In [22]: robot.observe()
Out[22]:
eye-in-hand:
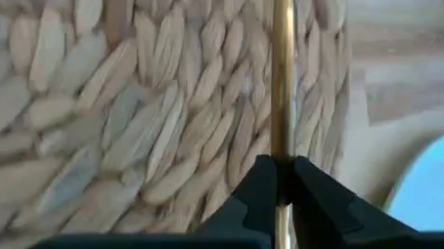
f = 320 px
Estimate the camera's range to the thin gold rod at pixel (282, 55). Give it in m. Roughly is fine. 0.10m
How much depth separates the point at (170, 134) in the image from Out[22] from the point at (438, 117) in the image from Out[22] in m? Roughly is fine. 0.12m
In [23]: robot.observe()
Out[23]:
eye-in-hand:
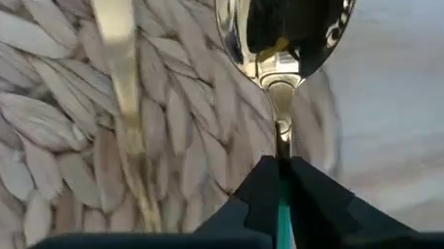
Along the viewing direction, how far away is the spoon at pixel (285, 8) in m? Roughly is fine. 0.09m
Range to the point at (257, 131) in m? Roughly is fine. 0.15m
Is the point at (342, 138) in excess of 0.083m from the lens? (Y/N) Y
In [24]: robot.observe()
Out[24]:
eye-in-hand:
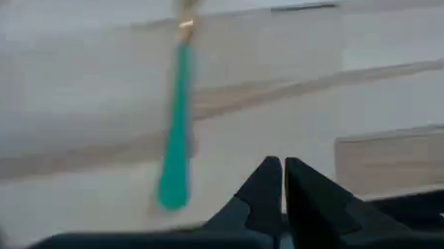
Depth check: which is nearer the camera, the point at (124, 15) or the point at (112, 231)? the point at (124, 15)
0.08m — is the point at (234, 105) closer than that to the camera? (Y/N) N
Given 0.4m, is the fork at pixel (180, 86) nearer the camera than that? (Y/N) Y
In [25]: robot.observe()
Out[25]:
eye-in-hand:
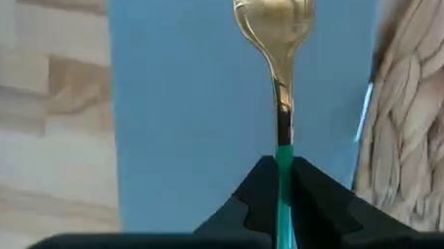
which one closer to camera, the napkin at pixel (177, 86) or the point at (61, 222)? the napkin at pixel (177, 86)
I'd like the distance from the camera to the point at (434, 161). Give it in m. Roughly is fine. 0.14m
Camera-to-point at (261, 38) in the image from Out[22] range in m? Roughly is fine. 0.15m
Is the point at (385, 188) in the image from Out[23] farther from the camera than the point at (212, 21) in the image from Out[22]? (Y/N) Y
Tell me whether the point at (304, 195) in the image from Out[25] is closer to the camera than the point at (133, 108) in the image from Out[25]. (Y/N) Y
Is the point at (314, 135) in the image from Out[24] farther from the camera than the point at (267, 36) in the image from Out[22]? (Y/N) Y
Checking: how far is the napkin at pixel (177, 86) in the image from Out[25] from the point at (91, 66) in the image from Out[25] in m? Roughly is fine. 0.04m
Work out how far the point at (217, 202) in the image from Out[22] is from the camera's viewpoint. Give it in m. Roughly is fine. 0.14m
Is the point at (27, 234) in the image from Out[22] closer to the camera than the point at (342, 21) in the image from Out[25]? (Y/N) Y
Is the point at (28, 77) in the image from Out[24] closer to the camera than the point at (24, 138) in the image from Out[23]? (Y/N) N
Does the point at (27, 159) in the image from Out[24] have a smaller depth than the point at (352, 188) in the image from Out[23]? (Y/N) N
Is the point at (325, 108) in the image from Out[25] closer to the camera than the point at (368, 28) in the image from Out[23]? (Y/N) Y
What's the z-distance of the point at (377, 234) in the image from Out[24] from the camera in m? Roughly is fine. 0.06m
